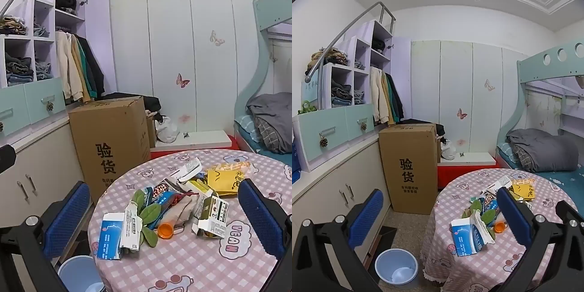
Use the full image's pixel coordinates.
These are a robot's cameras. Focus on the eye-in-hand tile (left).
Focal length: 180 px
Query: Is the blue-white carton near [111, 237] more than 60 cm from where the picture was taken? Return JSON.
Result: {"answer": false}
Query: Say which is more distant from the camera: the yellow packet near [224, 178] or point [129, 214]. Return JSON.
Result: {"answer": "yellow packet near [224, 178]"}
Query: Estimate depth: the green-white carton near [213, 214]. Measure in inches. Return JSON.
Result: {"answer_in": 12.0}
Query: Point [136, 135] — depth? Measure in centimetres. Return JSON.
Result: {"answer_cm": 109.7}
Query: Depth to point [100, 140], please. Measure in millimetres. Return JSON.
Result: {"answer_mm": 1134}
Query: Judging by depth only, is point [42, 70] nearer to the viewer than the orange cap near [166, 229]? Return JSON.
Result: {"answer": false}
